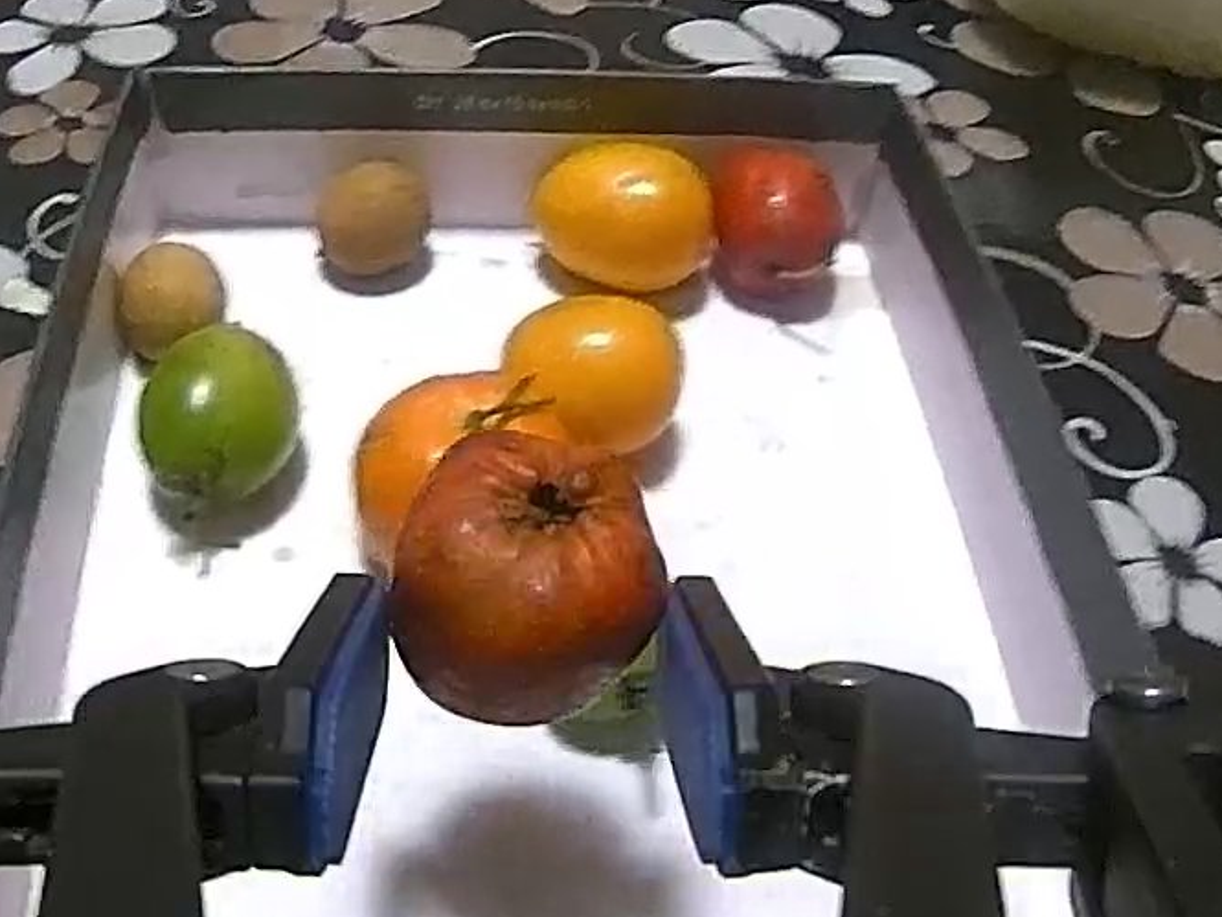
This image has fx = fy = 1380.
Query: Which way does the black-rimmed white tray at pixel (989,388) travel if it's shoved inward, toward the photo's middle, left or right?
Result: left
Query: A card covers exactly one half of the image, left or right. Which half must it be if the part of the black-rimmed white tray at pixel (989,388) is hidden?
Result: right
